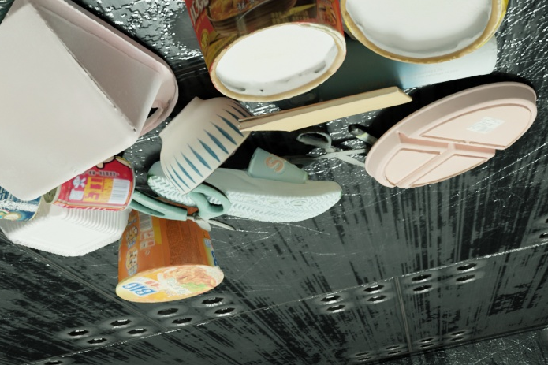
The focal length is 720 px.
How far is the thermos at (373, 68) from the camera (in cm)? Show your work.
Edge pixels: (276, 103), (493, 69)
True size parallel to the image plane ~ 21.9 cm
Size in pixels = sqrt((493 - 276)**2 + (103 - 69)**2) = 220 px
Depth = focal length * true size / size in pixels = 720 * 21.9 / 220 = 71.7 cm
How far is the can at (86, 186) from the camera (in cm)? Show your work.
Edge pixels: (44, 195), (132, 195)
True size parallel to the image plane ~ 10.3 cm
Size in pixels = 132 - 44 = 88 px
Depth = focal length * true size / size in pixels = 720 * 10.3 / 88 = 84.3 cm
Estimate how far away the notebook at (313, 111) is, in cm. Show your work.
Edge pixels: (240, 131), (408, 94)
True size parallel to the image plane ~ 17.9 cm
Size in pixels = sqrt((408 - 240)**2 + (131 - 94)**2) = 172 px
Depth = focal length * true size / size in pixels = 720 * 17.9 / 172 = 74.9 cm
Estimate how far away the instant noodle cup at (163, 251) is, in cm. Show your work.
Edge pixels: (118, 274), (223, 274)
True size parallel to the image plane ~ 14.9 cm
Size in pixels = 223 - 118 = 105 px
Depth = focal length * true size / size in pixels = 720 * 14.9 / 105 = 102.2 cm
